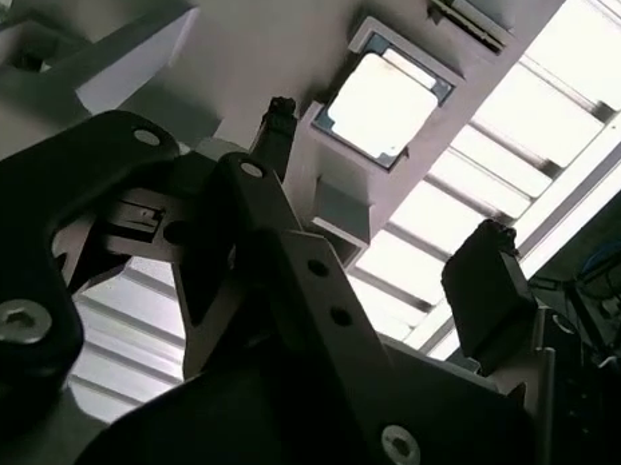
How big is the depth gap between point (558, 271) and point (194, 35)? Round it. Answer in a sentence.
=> The offset in depth of point (558, 271) relative to point (194, 35) is 43 inches.
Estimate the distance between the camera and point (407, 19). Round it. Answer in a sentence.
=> The range from the camera to point (407, 19) is 10 inches.
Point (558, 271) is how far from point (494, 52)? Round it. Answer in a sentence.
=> The distance separating point (494, 52) and point (558, 271) is roughly 49 inches.
